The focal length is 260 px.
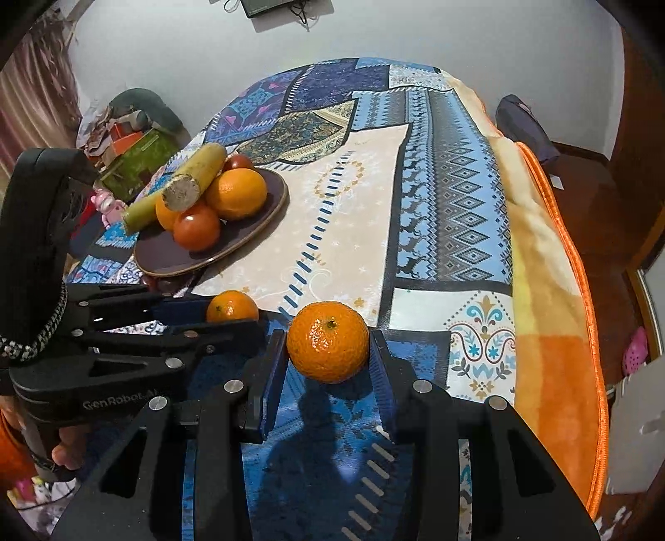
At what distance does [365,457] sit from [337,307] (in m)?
0.081

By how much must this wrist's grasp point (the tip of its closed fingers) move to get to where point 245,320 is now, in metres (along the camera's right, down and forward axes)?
(-0.048, -0.011, 0.015)

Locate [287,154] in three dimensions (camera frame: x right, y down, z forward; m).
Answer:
(-0.053, -0.172, 0.331)

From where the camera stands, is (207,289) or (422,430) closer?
(422,430)

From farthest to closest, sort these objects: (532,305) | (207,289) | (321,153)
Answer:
(321,153)
(207,289)
(532,305)

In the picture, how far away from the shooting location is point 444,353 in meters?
0.126

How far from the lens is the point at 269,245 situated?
0.220m

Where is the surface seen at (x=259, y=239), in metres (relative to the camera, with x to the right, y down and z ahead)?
(-0.059, -0.034, 0.229)

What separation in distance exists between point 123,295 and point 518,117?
61.95 inches

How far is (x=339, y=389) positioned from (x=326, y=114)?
0.425m

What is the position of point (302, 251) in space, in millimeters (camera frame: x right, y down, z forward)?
(-18, -19, 202)

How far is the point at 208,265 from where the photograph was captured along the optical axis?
22.3 centimetres

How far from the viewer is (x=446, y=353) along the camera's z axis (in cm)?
12.5

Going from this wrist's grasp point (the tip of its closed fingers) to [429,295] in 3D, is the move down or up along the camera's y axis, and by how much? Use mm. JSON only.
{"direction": "up", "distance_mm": 25}

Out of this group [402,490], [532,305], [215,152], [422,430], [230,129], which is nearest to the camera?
[422,430]

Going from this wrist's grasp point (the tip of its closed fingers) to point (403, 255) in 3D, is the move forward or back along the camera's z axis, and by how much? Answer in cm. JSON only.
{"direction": "forward", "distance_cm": 3.5}

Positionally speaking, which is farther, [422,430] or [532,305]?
[532,305]

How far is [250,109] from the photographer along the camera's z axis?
47.5cm

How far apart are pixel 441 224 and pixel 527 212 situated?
72 millimetres

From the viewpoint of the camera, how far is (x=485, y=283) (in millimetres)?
135

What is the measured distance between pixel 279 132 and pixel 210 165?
0.244 metres

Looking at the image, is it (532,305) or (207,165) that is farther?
(207,165)

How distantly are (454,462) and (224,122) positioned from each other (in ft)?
2.170

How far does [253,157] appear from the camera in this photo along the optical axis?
36.7cm

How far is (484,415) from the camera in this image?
62 mm

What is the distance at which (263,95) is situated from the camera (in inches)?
18.76

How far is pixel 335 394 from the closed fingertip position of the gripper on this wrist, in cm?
2.9
